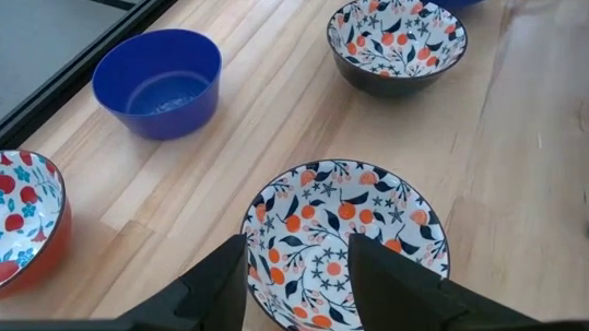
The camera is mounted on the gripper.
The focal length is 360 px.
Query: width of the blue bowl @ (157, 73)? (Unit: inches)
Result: Somewhere near 4.5 in.
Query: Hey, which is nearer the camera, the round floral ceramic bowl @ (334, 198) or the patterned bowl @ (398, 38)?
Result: I'd say the round floral ceramic bowl.
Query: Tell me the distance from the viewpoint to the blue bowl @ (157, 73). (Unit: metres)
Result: 0.373 m.
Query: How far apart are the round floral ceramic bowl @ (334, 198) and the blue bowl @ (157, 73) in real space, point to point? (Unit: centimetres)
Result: It comes to 24.1 cm.
